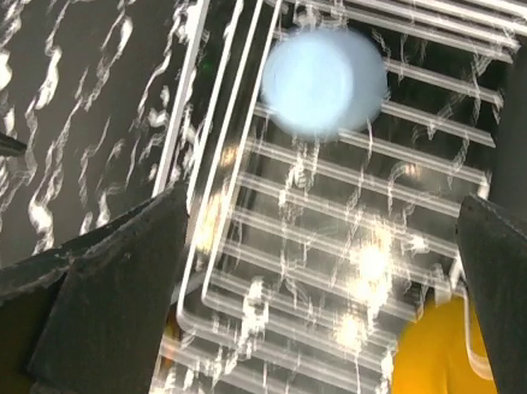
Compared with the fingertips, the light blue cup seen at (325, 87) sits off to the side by 0.3 centimeters to the right.
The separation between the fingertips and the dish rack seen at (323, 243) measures 25.9 centimeters.
